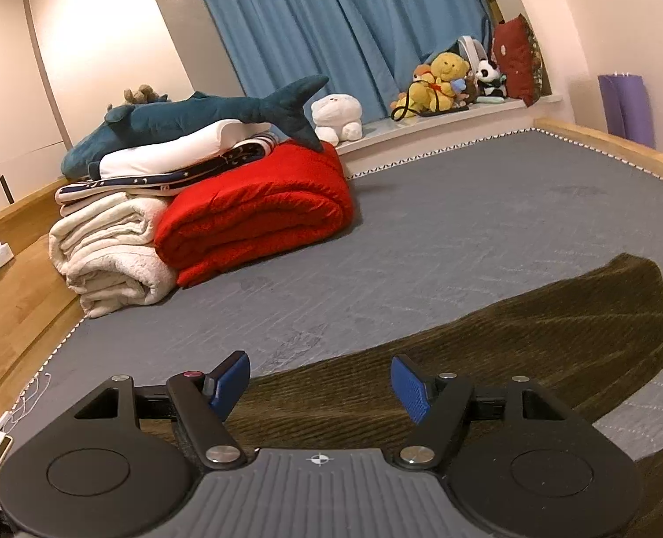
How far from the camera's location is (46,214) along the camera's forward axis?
41.44 inches

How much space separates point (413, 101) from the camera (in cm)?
139.4

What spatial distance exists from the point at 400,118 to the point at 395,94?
0.383 metres

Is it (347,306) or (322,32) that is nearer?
(347,306)

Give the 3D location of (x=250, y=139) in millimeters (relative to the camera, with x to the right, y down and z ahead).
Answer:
(-258, -422, 989)

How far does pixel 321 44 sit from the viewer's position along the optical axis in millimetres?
1668

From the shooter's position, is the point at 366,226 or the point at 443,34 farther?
the point at 443,34

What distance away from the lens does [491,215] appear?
67.3 centimetres

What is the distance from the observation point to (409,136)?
4.168ft

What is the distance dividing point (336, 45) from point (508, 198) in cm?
157.2

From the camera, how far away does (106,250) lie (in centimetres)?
97.2

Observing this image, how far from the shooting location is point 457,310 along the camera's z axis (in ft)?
1.541

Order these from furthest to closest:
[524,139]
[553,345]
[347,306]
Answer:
1. [524,139]
2. [347,306]
3. [553,345]

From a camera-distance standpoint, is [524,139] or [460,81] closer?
[524,139]

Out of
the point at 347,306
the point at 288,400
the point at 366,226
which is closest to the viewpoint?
the point at 288,400

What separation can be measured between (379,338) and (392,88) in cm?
174.4

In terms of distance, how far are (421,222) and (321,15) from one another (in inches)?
65.56

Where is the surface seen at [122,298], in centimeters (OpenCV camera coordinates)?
(-79.1, 10.3, 106.7)

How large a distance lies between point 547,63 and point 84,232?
6.637ft

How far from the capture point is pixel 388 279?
2.031ft

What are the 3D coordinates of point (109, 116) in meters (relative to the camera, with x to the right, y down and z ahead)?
(-0.845, -0.601, 0.961)

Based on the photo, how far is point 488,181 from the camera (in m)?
0.846

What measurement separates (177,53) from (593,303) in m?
1.691
